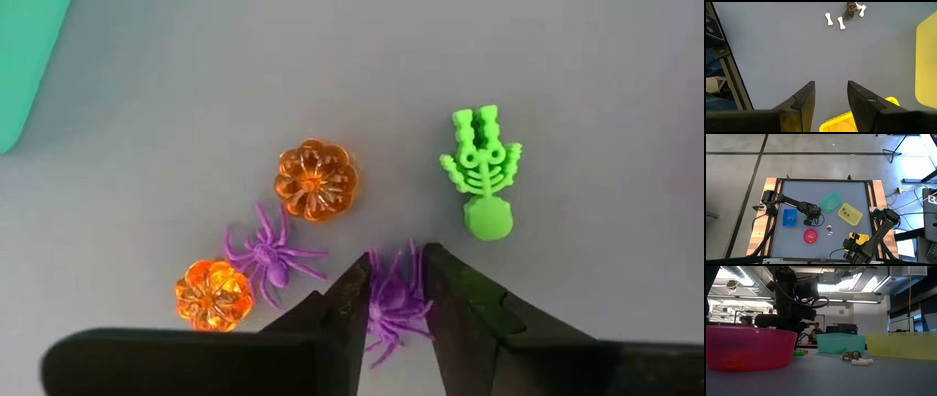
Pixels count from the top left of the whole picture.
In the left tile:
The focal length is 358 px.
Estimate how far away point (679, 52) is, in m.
0.087
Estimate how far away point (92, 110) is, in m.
0.113
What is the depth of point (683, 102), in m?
0.089
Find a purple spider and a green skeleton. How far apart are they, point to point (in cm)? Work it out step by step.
Purple spider: at (394, 307), depth ≈ 10.5 cm
Green skeleton: at (481, 165), depth ≈ 9.0 cm
Offset in the image plane ≈ 4.5 cm
Depth offset = 10.5 - 9.0 = 1.5 cm
Distance = sqrt(offset in the image plane^2 + depth offset^2) = sqrt(4.5^2 + 1.5^2) = 4.7 cm
